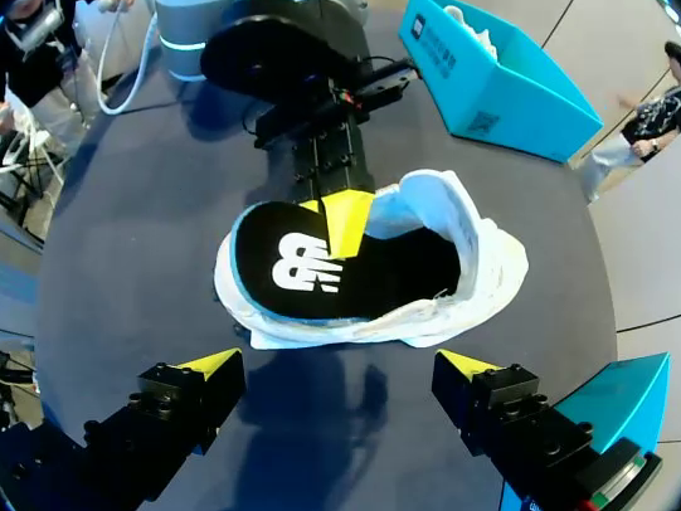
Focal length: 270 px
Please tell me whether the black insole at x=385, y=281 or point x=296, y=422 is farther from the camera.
Farther: point x=296, y=422
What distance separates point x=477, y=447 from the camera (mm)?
60 millimetres from the camera.
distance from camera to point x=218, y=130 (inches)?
About 11.7 inches from the camera.
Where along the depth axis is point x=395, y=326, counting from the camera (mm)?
That's 153 millimetres.
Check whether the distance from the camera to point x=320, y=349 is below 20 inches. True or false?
True.
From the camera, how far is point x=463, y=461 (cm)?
Around 20.2 centimetres.
